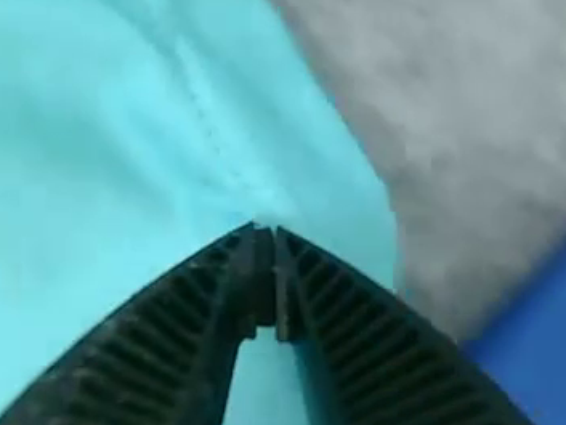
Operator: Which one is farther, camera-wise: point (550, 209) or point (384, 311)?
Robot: Point (550, 209)
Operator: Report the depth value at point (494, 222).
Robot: 6.0 inches
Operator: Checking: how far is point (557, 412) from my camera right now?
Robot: 6.2 inches
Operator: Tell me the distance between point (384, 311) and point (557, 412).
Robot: 2.8 inches
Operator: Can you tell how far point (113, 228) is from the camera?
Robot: 5.8 inches
